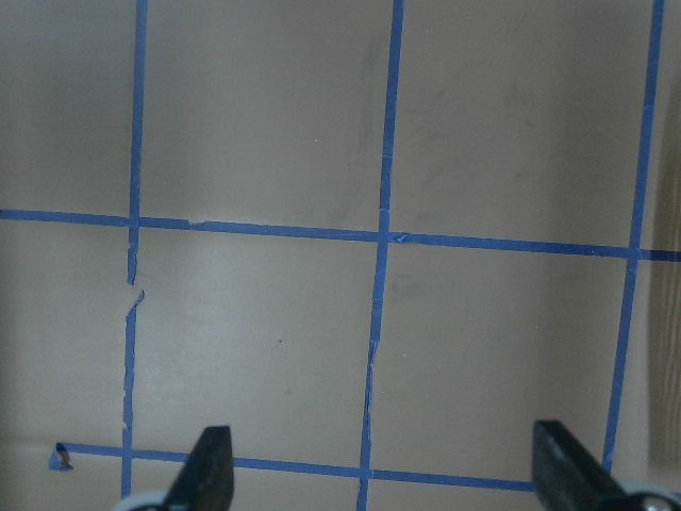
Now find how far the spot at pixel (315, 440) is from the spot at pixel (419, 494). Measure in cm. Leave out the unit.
11.9
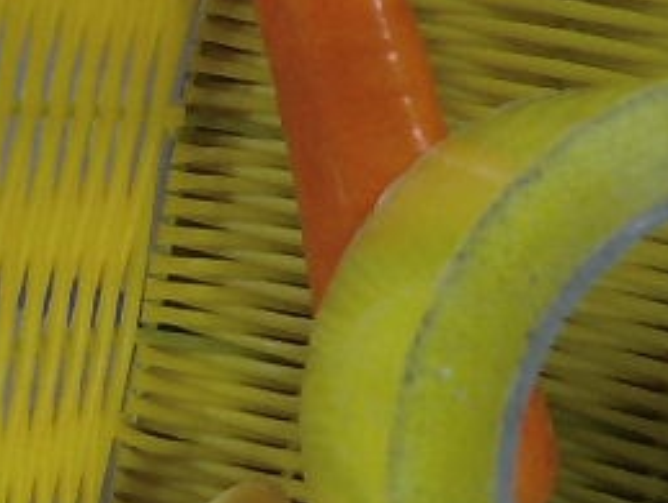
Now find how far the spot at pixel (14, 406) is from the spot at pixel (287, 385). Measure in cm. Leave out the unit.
5.2
